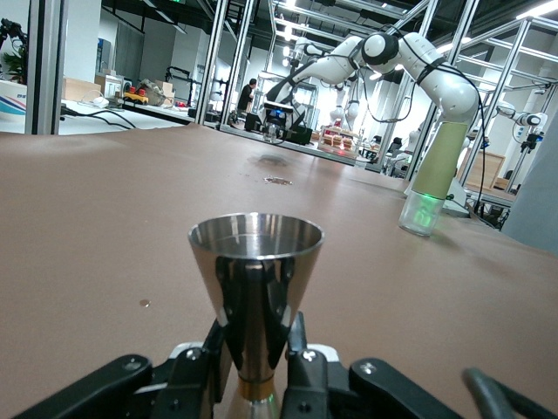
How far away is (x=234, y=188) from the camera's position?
0.675 m

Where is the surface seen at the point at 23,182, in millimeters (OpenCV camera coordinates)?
(-328, -40, 426)

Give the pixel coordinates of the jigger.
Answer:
(255,296)

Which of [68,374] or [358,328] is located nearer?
[68,374]

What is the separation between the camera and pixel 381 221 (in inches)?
29.12

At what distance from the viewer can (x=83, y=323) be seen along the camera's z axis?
21.9 centimetres

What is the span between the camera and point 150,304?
0.841 feet

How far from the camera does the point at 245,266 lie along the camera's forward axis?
11.5 centimetres

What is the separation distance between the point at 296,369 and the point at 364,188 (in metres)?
1.079

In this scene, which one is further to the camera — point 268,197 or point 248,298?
point 268,197

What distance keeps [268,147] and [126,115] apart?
2.170 ft

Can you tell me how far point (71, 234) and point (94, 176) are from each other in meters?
0.224

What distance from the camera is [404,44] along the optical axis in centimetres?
110.3

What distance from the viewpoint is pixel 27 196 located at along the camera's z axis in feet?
1.264

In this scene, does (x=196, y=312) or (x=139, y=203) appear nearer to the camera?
(x=196, y=312)

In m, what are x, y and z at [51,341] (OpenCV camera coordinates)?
(-0.137, 0.076, 0.199)

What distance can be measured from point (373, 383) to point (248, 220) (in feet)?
0.297

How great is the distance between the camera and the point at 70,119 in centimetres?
104.0
